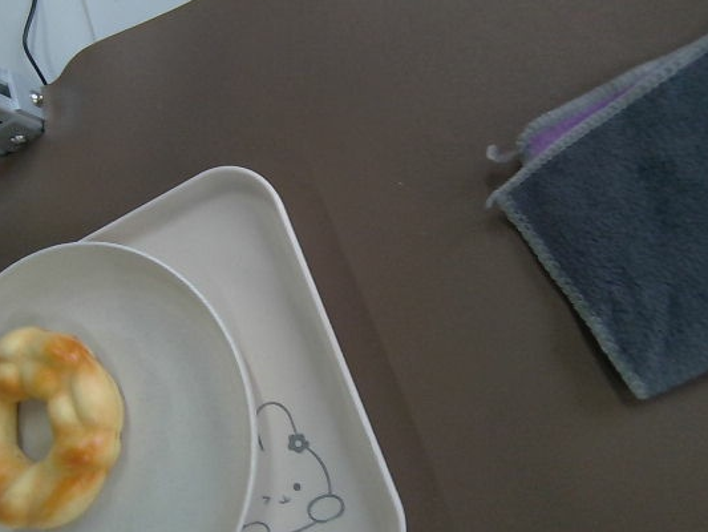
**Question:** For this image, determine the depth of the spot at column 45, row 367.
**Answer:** 30.9 cm.

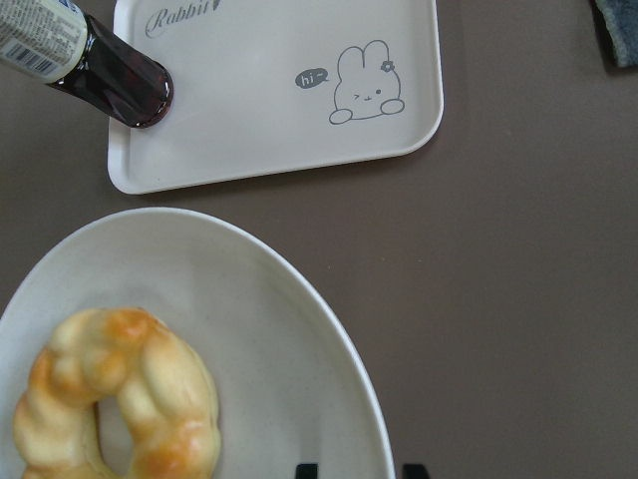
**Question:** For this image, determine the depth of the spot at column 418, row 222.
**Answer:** 33.1 cm.

